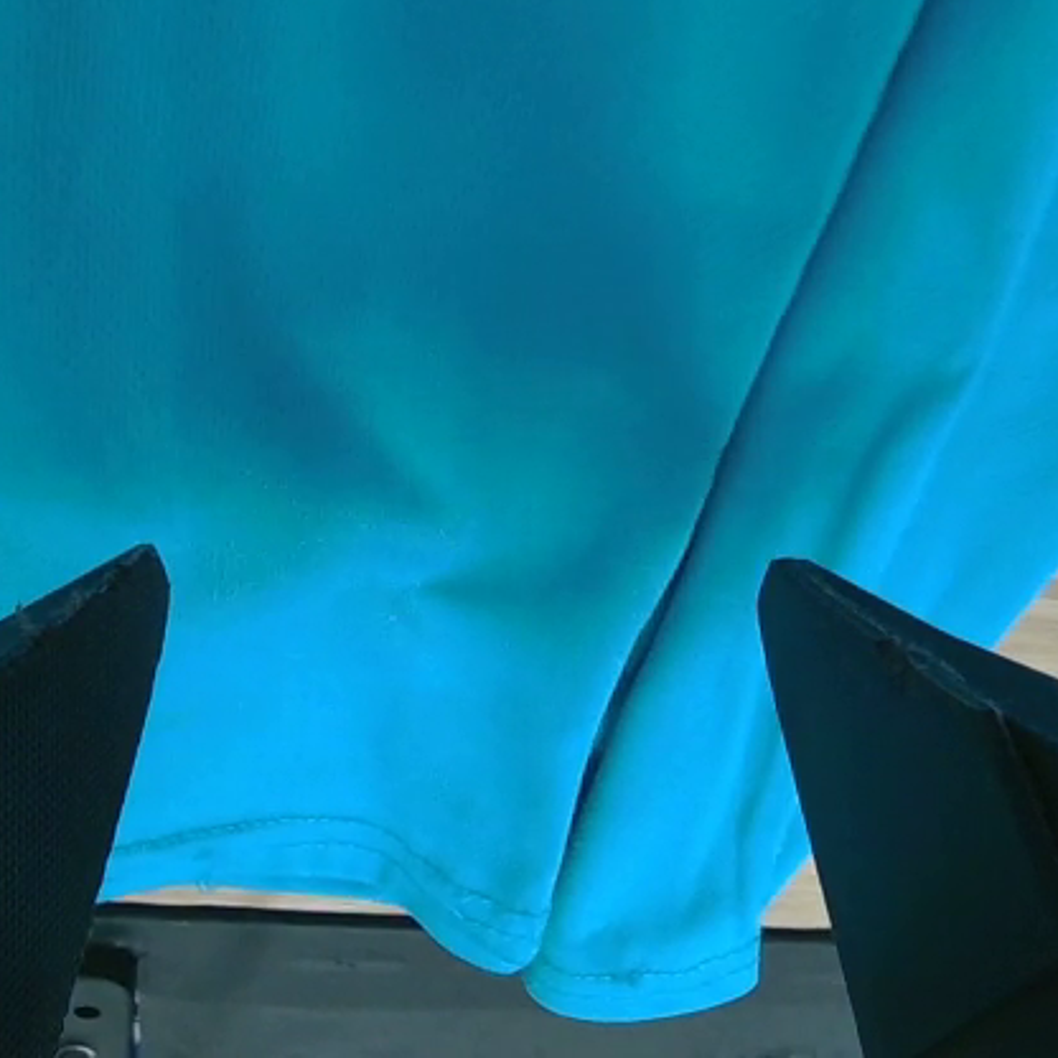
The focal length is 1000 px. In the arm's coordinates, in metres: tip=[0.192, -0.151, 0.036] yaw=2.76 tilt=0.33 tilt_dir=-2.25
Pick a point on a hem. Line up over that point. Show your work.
Hem: at (446, 906)
Spot straight below the gripper: (458, 483)
Offset right in the image ~ -0.005 m
Offset up in the image ~ -0.105 m
Image right, in the arm's axes = (cos(yaw), sin(yaw)) = (cos(2.76), sin(2.76)) = (-0.928, 0.372)
Image up, in the arm's axes = (-sin(yaw), cos(yaw)) = (-0.372, -0.928)
Move = offset right * image right + offset up * image up = -0.005 * (-0.928, 0.372) + (-0.105) * (-0.372, -0.928) = (0.044, 0.096) m
Goal = tip + move = (0.192, -0.151) + (0.044, 0.096) = (0.236, -0.055) m
Distance to move = sqrt(0.044**2 + 0.096**2) = 0.106 m
Lined up already (within 0.02 m)? 0.106 >= 0.02, so no
